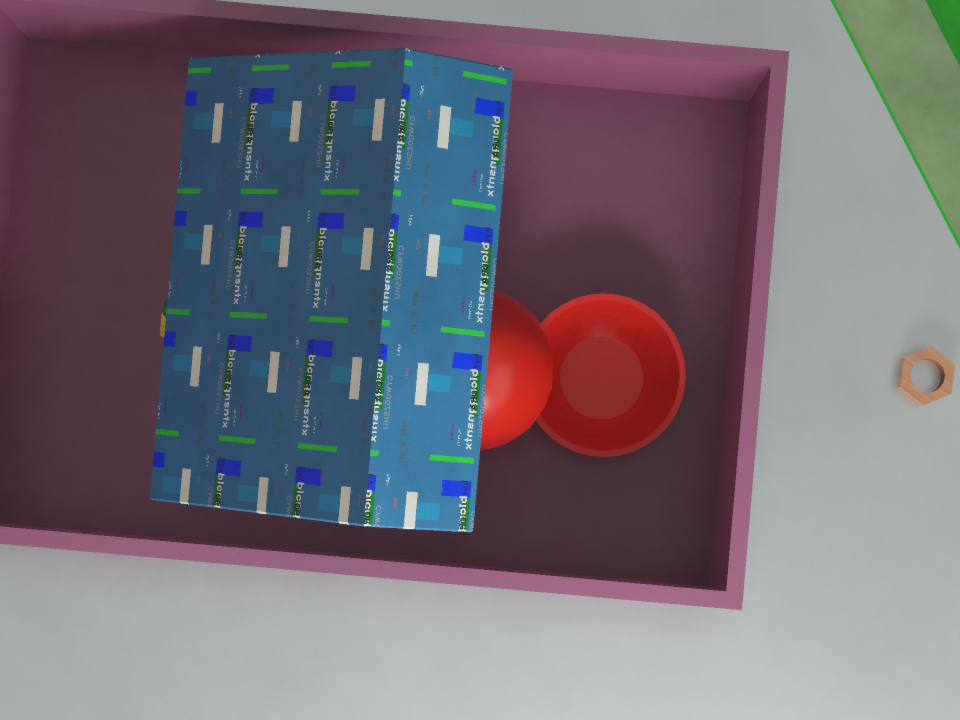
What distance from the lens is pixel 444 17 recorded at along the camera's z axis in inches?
61.52

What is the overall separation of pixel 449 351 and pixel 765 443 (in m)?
0.26

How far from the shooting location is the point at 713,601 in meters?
1.43

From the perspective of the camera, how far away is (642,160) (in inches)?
61.25

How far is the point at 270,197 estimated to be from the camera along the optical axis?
4.551 ft

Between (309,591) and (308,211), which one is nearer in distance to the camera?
(308,211)

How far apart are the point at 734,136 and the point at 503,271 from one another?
0.13 meters

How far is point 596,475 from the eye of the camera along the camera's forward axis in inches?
60.92

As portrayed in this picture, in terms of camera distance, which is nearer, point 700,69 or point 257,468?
point 257,468

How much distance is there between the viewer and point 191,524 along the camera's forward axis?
1546 millimetres

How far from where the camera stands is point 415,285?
133.8 centimetres

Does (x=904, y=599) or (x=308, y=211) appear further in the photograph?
(x=904, y=599)

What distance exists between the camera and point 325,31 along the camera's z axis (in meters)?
1.46

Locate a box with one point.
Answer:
[333, 286]

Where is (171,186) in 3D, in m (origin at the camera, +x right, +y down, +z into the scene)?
(-0.155, -0.087, 1.555)

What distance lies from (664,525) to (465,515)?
0.681 ft

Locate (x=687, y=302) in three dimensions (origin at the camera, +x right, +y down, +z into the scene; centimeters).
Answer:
(10.4, -2.9, 155.2)

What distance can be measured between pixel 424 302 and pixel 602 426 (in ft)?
0.74
